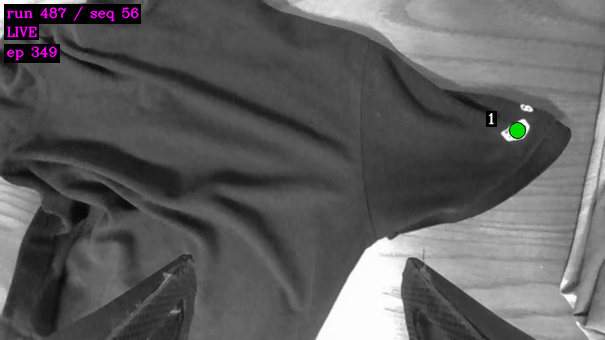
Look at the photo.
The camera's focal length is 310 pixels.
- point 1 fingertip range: 22.8 cm.
